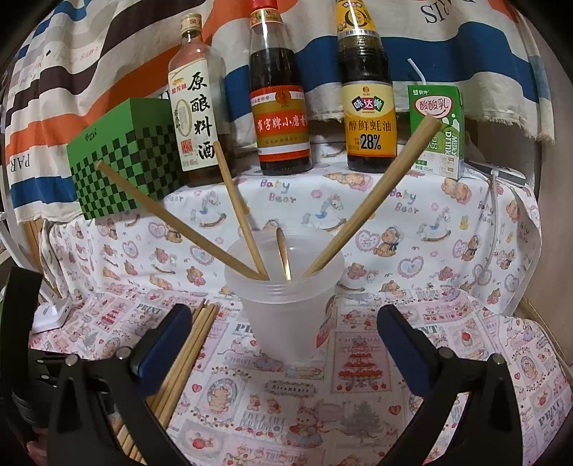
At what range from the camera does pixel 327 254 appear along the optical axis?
130 mm

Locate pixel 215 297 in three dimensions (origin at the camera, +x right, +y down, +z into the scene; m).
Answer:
(-0.097, 0.077, 0.288)

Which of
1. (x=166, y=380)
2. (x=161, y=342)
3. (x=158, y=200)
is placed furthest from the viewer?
(x=158, y=200)

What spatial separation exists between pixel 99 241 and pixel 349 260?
0.402 metres

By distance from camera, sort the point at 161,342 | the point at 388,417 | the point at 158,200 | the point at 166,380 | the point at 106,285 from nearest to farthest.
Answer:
the point at 161,342 < the point at 388,417 < the point at 166,380 < the point at 158,200 < the point at 106,285

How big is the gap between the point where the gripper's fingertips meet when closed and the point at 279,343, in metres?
0.067

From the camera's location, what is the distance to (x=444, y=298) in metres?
0.223

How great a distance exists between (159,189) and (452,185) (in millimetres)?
338

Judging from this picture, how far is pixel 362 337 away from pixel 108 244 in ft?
1.316

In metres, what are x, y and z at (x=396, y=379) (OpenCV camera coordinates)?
(0.098, 0.121, 0.148)

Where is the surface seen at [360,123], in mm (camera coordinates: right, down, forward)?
(77, -121, 192)

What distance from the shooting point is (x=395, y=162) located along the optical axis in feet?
0.259

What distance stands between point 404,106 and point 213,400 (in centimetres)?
38.7

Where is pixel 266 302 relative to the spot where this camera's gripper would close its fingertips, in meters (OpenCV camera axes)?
(-0.013, 0.003, 0.011)

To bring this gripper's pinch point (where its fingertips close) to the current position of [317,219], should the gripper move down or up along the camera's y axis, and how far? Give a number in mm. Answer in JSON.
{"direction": "up", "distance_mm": 60}

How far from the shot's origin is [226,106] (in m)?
0.234

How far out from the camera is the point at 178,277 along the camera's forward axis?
0.294m

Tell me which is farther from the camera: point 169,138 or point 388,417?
point 169,138

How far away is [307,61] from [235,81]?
9.3 cm

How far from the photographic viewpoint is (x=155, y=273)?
0.296 meters

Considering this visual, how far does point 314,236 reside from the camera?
0.204 metres

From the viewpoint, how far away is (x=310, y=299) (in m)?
0.144

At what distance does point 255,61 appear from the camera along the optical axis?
7.27 inches

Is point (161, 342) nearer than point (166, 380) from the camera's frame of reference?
Yes

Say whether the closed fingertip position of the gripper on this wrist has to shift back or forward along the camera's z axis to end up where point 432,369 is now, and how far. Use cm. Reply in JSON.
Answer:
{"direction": "back", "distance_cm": 7.4}

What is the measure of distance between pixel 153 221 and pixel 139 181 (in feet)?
0.210

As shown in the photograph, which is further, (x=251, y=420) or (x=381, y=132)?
(x=381, y=132)
